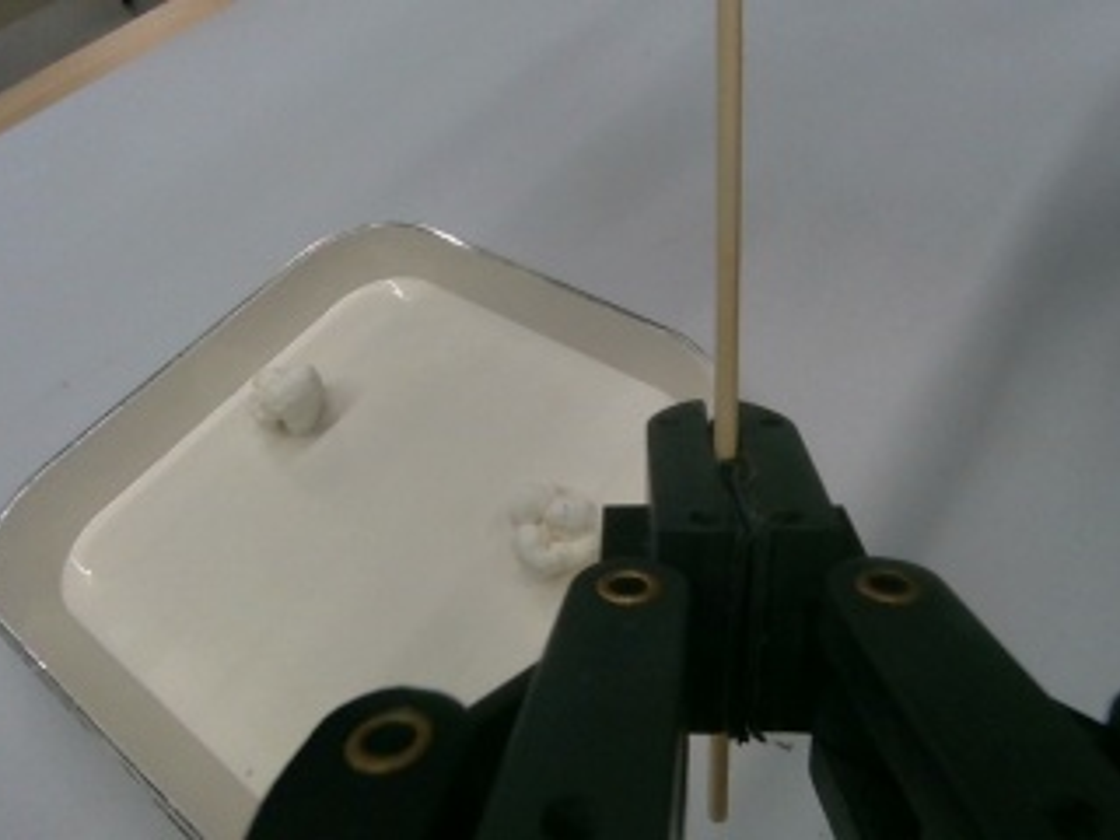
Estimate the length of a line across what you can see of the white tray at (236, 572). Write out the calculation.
Actual size ≈ 15.3 cm
Edges: (95, 724), (602, 305)
Size in the image = √((602 - 95)² + (724 - 305)²) = 658 px
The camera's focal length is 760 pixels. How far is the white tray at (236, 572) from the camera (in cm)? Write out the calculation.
Depth = focal length × actual size / size in the image = 760 × 15.3 / 658 = 17.7 cm
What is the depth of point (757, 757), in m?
0.15
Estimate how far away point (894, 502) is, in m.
0.19
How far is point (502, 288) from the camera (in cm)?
22.9
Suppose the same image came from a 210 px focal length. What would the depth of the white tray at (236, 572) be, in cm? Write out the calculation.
Depth = focal length × actual size / size in the image = 210 × 15.3 / 658 = 4.9 cm
